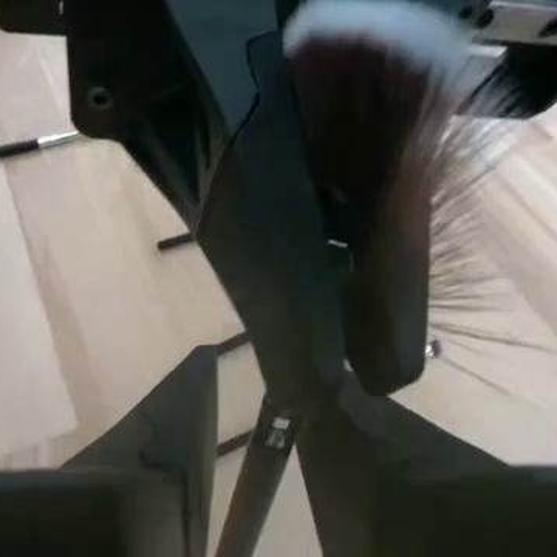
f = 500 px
> With respect to the gripper, is the fluffy brush located on the left or on the right?
1. right 2. left
1.
